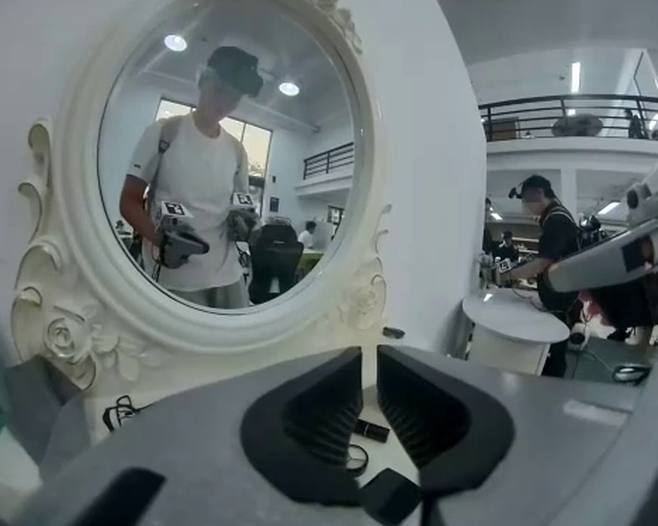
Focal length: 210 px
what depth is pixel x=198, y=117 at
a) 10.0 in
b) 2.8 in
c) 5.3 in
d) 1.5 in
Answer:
a
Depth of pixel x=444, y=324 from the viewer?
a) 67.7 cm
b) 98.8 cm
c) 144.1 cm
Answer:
b
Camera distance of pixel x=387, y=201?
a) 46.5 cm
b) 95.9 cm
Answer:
a
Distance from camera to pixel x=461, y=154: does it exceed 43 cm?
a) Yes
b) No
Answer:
a
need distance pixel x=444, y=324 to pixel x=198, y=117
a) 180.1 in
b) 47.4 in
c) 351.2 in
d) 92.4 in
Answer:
b
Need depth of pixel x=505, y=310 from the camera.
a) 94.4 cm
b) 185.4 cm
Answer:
a
